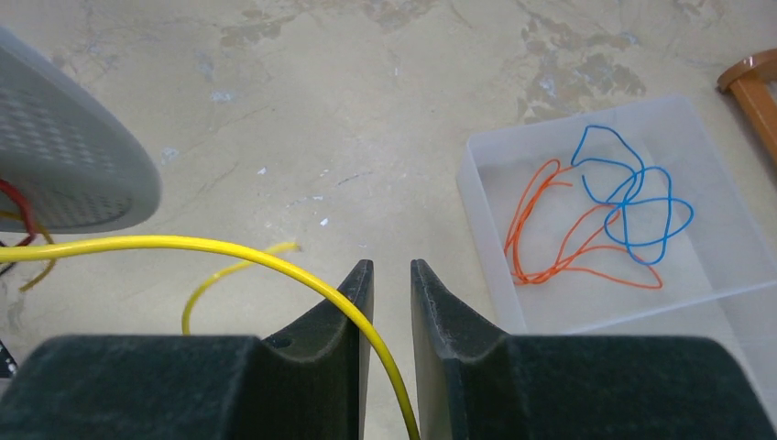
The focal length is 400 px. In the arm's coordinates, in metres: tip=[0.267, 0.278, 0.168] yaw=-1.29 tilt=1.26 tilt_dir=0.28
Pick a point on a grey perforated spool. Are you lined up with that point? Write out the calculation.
Grey perforated spool: at (76, 164)
Where the gripper would land if it went straight down: (395, 321)
Offset right in the picture: about -0.088 m
Offset up in the picture: about 0.017 m
Picture right, in the arm's axes = (cos(yaw), sin(yaw)) = (cos(-1.29), sin(-1.29)) = (0.277, -0.961)
Picture up, in the arm's axes = (-sin(yaw), cos(yaw)) = (0.961, 0.277)
Move = offset right * picture right + offset up * picture up = -0.088 * (0.277, -0.961) + 0.017 * (0.961, 0.277) = (-0.008, 0.089) m
Target = tip + move = (0.267, 0.278) + (-0.008, 0.089) = (0.259, 0.367) m
Length of the move = sqrt((-0.008)^2 + 0.089^2) = 0.089 m
Lined up (within 0.02 m)? 0.089 >= 0.02, so no
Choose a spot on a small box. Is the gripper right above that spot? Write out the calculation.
Small box: at (707, 275)
Where the gripper would land if it went straight down: (395, 321)
Offset right in the picture: about 0.239 m
Offset up in the picture: about 0.032 m
Picture right, in the arm's axes = (cos(yaw), sin(yaw)) = (cos(-1.29), sin(-1.29)) = (0.277, -0.961)
Picture up, in the arm's axes = (-sin(yaw), cos(yaw)) = (0.961, 0.277)
Move = offset right * picture right + offset up * picture up = 0.239 * (0.277, -0.961) + 0.032 * (0.961, 0.277) = (0.097, -0.221) m
Target = tip + move = (0.267, 0.278) + (0.097, -0.221) = (0.364, 0.057) m
Length of the move = sqrt(0.097^2 + (-0.221)^2) = 0.241 m
Lined up (within 0.02 m)? 0.241 >= 0.02, so no
